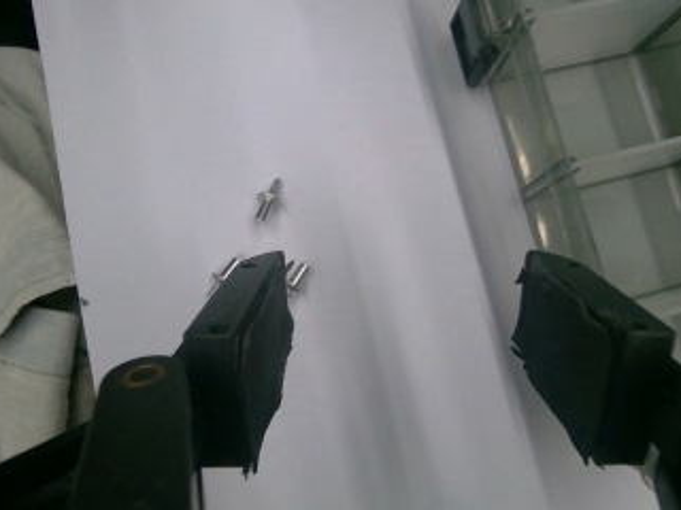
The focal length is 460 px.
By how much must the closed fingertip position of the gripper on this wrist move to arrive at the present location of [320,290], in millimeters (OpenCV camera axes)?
(-22, 6, 60)

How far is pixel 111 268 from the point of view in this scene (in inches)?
6.80

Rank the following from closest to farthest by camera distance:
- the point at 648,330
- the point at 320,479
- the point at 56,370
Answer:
1. the point at 648,330
2. the point at 320,479
3. the point at 56,370

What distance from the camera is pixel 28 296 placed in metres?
0.179

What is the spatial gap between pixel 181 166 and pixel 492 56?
0.387 feet

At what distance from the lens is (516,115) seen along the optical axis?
0.580 feet

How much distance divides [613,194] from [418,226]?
0.078 meters

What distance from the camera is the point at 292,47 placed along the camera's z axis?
181 mm

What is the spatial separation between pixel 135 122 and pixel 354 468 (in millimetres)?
152

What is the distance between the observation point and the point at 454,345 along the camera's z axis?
170 mm

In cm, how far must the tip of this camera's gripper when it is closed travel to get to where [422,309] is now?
6.3

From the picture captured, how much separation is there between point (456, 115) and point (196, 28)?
4.20 inches

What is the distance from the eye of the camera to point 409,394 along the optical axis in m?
0.168

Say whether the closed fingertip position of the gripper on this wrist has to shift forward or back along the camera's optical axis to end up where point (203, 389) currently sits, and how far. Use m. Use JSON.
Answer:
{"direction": "back", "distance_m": 0.041}

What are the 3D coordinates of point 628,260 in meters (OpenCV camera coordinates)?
(0.111, 0.002, 0.172)

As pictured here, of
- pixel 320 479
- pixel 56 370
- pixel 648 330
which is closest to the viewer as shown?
pixel 648 330

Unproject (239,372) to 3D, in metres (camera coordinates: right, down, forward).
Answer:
(-0.015, 0.018, 0.070)

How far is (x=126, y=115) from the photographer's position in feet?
0.586

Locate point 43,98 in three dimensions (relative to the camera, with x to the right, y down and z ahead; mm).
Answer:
(-163, -86, 261)

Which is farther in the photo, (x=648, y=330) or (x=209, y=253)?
(x=209, y=253)

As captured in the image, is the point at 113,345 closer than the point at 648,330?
No

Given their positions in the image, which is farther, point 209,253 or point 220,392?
point 209,253

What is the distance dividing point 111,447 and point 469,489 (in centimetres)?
14.6

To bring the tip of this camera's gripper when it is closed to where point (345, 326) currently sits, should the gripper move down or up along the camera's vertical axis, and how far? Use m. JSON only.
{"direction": "down", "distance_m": 0.020}

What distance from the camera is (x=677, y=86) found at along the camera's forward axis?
163 mm

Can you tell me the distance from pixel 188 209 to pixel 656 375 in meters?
0.154

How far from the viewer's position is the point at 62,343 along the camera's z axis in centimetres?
18.7
